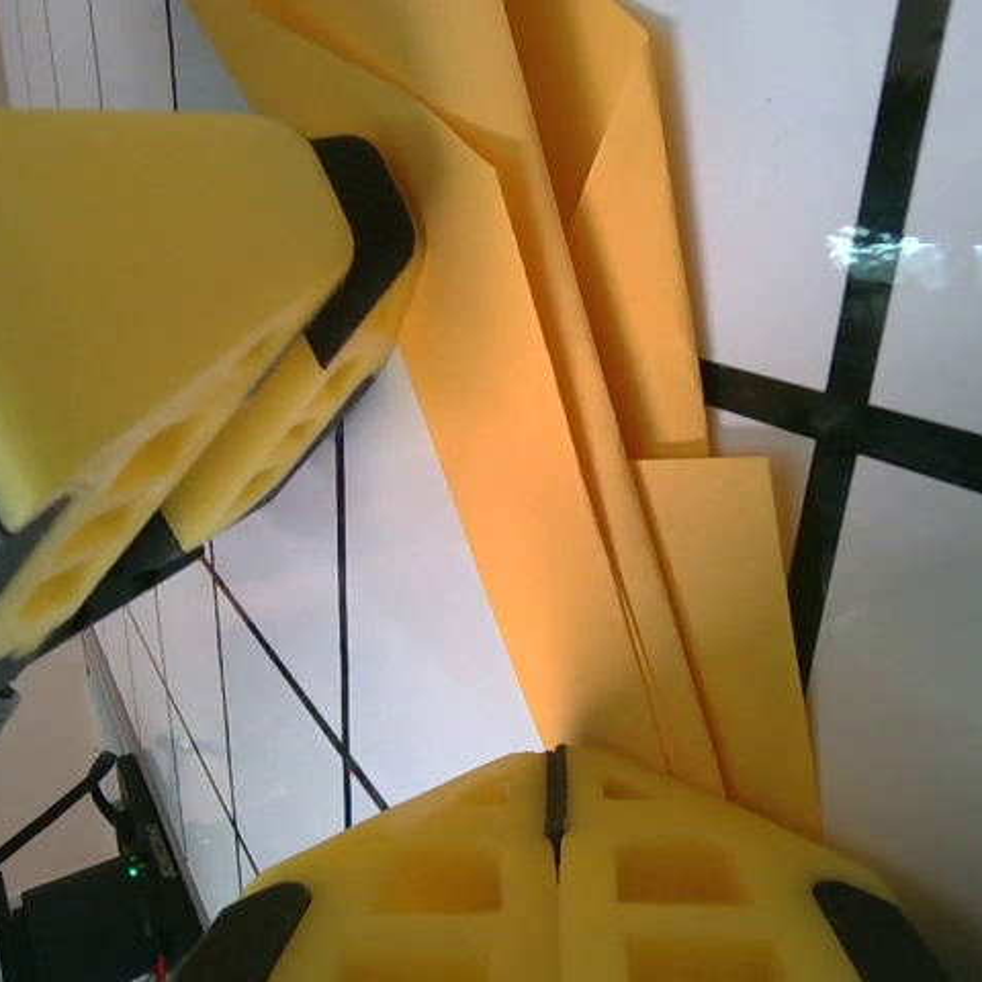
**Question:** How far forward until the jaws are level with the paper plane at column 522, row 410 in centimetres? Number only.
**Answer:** 1.4

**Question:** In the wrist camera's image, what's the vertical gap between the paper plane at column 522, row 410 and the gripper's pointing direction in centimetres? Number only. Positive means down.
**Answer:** -4.2

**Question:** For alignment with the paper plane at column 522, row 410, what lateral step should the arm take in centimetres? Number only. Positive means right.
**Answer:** -0.4

